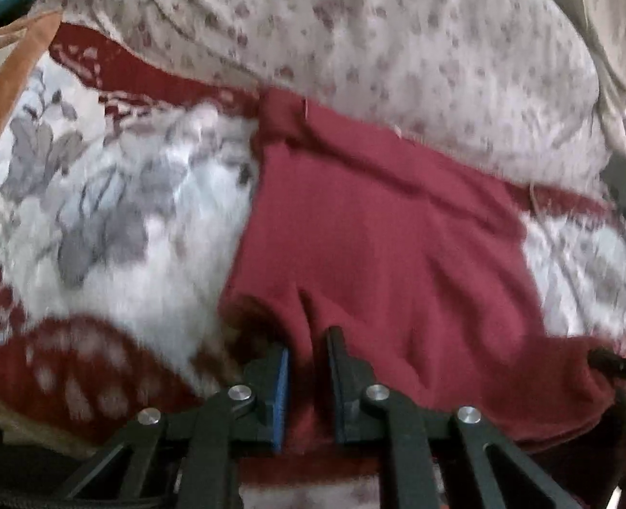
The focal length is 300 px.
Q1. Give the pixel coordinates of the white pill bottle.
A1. Not in the image

Q2. What's the distance to the floral quilt @ x=361, y=30 from the camera position?
A2. Roughly 40.2 cm

Q3. How far is the maroon garment @ x=385, y=243 from where the picture was taken?
A3. Roughly 26.3 cm

